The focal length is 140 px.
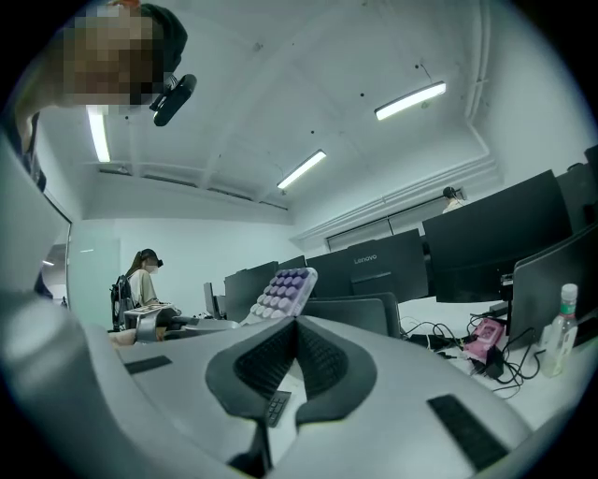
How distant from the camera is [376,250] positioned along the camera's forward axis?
22.46 inches

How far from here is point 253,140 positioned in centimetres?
219.3

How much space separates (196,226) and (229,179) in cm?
136.0

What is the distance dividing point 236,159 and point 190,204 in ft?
4.453

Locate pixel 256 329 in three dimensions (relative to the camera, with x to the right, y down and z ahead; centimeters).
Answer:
(-2.6, 5.5, 8.0)

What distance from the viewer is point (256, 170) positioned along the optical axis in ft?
9.641

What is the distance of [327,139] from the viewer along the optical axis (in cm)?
241.9

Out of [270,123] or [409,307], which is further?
[270,123]

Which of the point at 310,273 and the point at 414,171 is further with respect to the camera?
the point at 414,171

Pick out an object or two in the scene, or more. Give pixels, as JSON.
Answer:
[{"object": "calculator", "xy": [281, 293]}]

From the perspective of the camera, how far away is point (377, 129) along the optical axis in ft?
7.048

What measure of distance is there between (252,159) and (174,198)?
1836mm

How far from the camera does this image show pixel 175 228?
7.054ft

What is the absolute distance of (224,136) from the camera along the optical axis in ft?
5.871

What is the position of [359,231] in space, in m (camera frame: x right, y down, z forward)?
(1.591, -0.314, 3.491)

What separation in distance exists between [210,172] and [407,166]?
157.81 inches

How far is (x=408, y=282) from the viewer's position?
0.526 m
